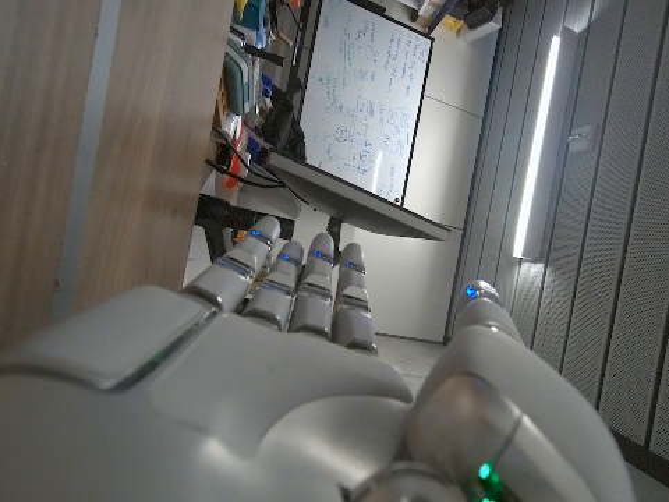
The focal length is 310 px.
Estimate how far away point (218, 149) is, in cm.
64.5
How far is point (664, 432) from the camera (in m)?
1.12
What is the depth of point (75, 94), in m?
0.17
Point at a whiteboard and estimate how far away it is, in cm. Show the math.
Position in the image: (370, 62)
Edges: (305, 89), (418, 110)
Apparent size = sqrt((418 - 305)^2 + (110 - 89)^2) = 115 px
Physical size ≈ 76.3 cm
Distance = focal length * physical size / apparent size = 310 * 76.3 / 115 = 205.7 cm
